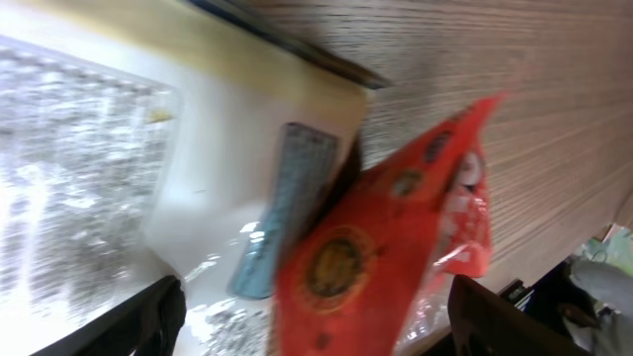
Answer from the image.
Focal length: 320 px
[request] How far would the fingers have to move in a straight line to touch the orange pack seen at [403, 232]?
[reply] 3.1cm, roughly.
